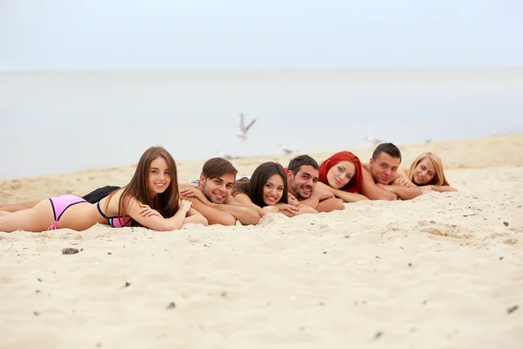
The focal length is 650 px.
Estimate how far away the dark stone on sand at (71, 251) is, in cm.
470.1
